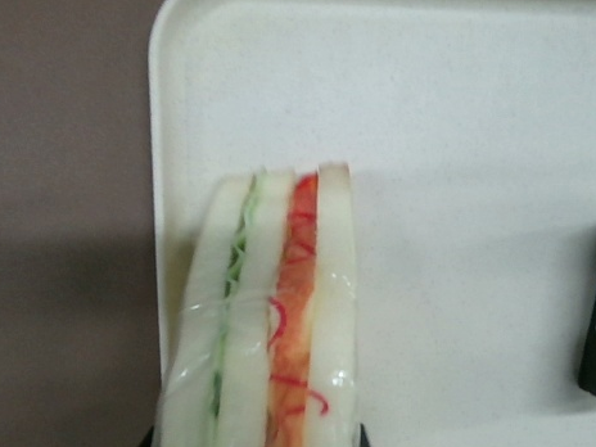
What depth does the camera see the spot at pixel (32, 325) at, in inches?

I'd estimate 7.6 in.

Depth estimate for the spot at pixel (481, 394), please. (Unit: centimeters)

Roughly 20.3 cm from the viewpoint.

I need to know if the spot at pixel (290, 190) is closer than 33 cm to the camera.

yes

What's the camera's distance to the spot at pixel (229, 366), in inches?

It's roughly 4.9 in from the lens.

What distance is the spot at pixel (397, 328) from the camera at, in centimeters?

I'd estimate 20.0 cm.

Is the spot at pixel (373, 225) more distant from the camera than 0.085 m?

yes

